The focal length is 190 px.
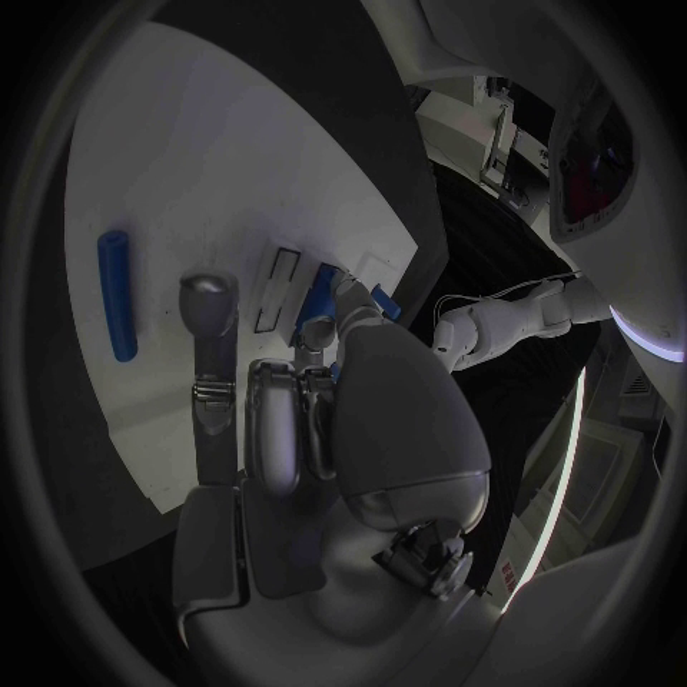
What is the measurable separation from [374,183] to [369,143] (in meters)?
0.033

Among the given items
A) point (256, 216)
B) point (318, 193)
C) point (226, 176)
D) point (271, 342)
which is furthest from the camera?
point (271, 342)

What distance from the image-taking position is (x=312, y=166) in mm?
107

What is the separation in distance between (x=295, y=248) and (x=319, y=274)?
0.079ft

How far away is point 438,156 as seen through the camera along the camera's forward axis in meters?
1.071

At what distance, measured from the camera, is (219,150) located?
65 millimetres

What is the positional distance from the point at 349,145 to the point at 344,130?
0.44 inches

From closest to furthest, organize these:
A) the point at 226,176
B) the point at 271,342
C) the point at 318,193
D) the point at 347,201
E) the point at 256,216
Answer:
1. the point at 226,176
2. the point at 256,216
3. the point at 318,193
4. the point at 347,201
5. the point at 271,342

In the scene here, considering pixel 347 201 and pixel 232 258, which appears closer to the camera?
pixel 232 258

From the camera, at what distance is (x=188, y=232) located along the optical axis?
75 mm

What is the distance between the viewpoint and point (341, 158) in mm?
118

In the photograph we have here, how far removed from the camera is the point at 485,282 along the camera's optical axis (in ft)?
3.545

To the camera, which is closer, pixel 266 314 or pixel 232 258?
pixel 232 258

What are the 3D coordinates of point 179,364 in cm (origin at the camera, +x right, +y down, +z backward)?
(-10.9, 1.2, -10.5)

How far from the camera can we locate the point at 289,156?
9.3cm

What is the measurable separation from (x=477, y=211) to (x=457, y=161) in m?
0.372

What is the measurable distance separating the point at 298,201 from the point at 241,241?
4.4 centimetres

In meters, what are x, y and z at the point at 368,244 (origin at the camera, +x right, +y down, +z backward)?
(0.032, -0.086, -0.199)

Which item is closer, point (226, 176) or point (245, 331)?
point (226, 176)

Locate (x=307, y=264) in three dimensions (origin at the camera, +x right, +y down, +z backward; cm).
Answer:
(-2.3, -4.5, -13.3)

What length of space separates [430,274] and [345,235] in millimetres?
430

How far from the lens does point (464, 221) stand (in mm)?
1064

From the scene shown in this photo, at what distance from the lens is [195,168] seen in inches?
2.41
